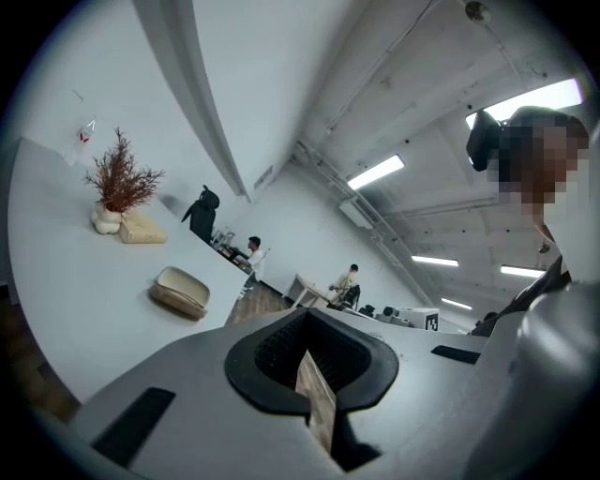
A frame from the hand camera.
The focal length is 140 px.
The case at [184, 290] sits 0.33 m from the camera.
Measured from the camera, pixel [277, 252] is 3.30 m away.
From the viewpoint of this photo, pixel [322, 271] is 3.60 m away.
The camera sees pixel [266, 273] at a depth of 3.25 m.
